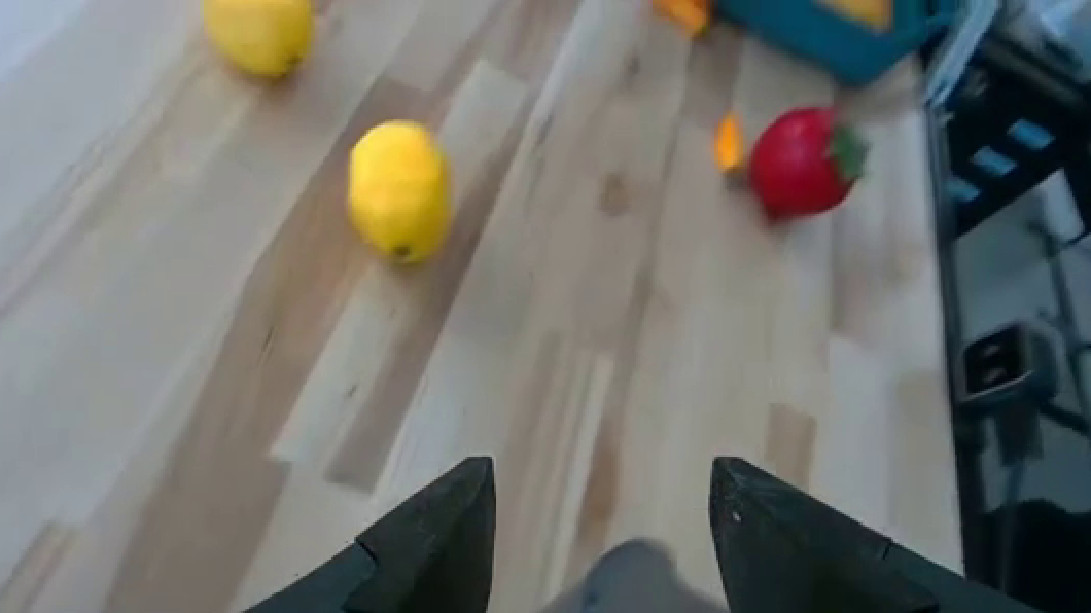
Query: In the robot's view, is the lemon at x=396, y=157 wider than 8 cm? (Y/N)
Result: N
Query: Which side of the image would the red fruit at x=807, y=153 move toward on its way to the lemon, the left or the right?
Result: Left
